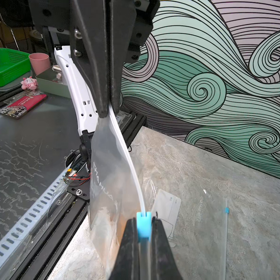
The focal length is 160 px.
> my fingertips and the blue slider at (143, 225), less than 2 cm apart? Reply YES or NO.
YES.
